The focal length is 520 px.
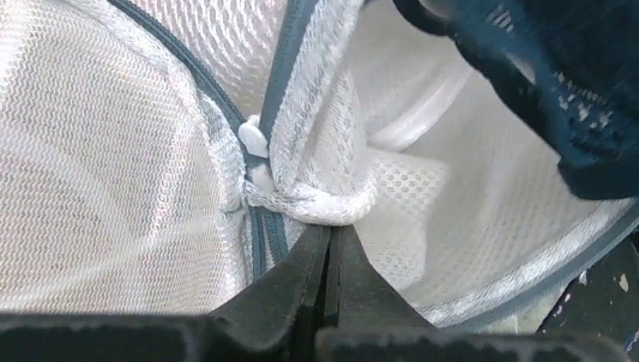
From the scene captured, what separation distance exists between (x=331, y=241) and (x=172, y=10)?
0.267 feet

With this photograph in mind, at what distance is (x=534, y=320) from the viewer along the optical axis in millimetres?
296

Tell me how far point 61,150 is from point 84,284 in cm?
3.7

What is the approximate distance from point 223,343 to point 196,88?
12.1 centimetres

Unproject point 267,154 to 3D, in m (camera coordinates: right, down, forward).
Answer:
(-0.013, -0.007, 0.134)

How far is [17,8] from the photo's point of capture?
14.5cm

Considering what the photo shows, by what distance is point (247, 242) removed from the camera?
0.15 metres

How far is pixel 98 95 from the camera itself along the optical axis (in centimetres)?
14.9

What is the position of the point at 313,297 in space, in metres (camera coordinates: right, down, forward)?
(-0.001, 0.020, 0.090)

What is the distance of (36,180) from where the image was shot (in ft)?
0.46

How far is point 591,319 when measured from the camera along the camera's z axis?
31.4 centimetres

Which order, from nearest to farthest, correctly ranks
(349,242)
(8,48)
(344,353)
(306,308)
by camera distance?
(344,353) → (306,308) → (349,242) → (8,48)

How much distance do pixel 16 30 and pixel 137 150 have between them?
45 mm

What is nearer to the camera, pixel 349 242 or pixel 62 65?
pixel 349 242

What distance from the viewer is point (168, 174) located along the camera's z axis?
0.499 feet

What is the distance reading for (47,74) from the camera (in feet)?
0.48

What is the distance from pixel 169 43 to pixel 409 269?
0.09m

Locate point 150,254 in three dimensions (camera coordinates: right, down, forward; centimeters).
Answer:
(-4.8, 2.1, 15.1)

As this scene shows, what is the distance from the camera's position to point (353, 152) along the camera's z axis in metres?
0.12

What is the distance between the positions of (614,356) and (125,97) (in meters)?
0.14

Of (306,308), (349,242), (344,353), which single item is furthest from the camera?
(349,242)

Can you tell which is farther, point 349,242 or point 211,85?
point 211,85

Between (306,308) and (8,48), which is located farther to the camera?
(8,48)
